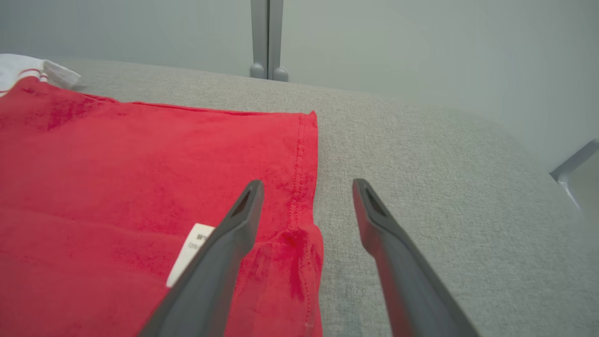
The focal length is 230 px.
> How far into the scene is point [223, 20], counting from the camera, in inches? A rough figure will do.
around 22 in
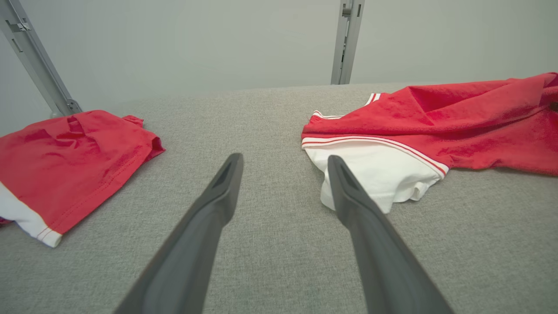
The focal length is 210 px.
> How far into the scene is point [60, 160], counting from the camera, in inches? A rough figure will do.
around 9 in
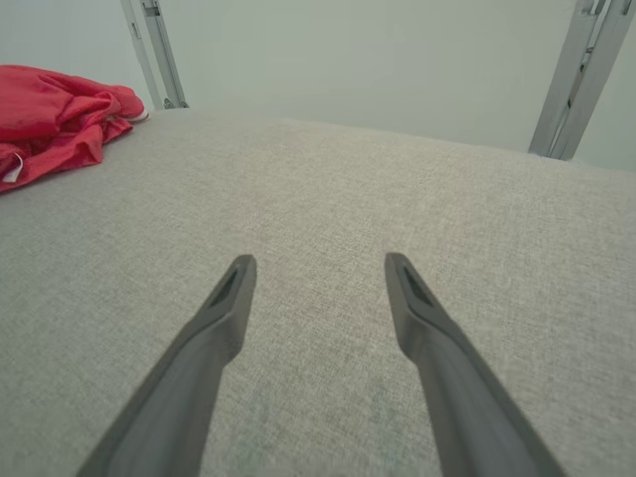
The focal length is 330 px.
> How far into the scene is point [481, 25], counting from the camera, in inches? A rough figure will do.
around 21 in
